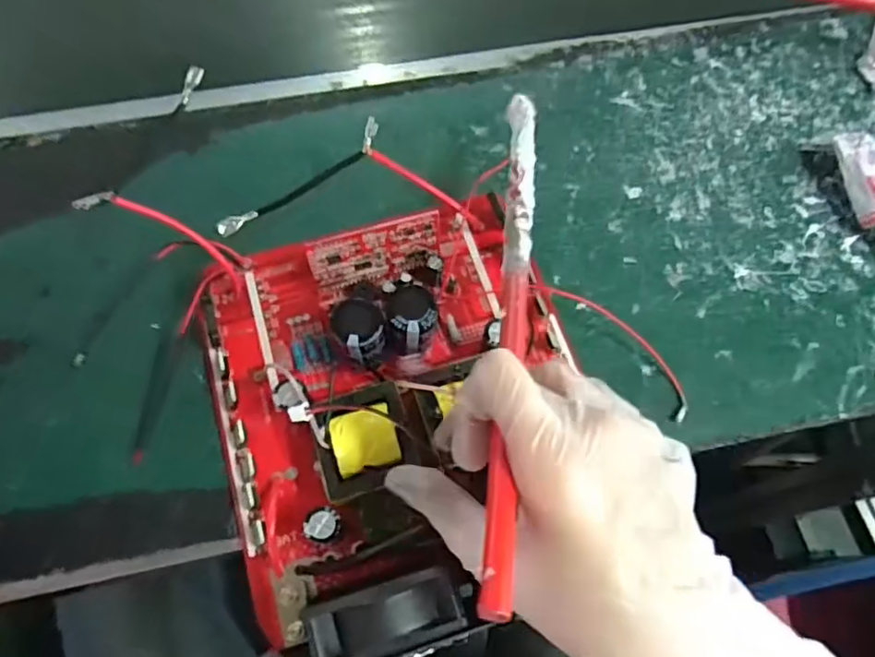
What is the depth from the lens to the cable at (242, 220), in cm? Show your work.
Edges: (222, 237), (378, 128)
Physical size parallel to the image plane ≈ 9.5 cm
Apparent size = √((378 - 222)² + (237 - 128)²) = 190 px
Focal length ≈ 610 px
Depth = focal length · physical size / apparent size = 610 · 9.5 / 190 = 30.5 cm
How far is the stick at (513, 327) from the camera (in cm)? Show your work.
Edges: (526, 95), (494, 623)
Physical size parallel to the image plane ≈ 21.3 cm
Apparent size = √((526 - 494)² + (623 - 95)²) = 529 px
Depth = focal length · physical size / apparent size = 610 · 21.3 / 529 = 24.6 cm
